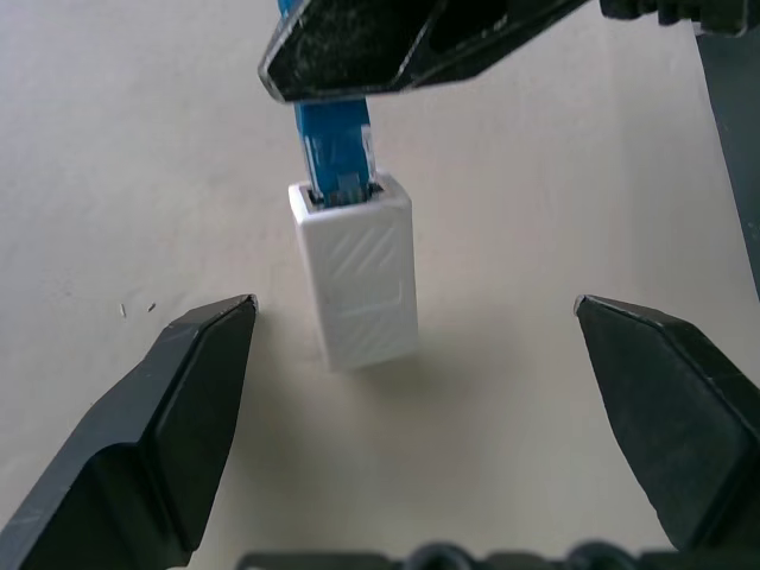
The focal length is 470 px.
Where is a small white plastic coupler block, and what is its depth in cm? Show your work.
Pixel: (358, 248)
Edge pixels: (307, 280), (412, 257)
Size in the image = √((412 - 307)² + (280 - 257)²) = 107 px
Real size ≈ 2.0 cm
Distance = focal length × real size / size in the image = 470 × 2.0 / 107 = 8.8 cm
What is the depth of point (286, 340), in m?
0.104
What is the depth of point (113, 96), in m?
0.109
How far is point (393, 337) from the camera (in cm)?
9.5
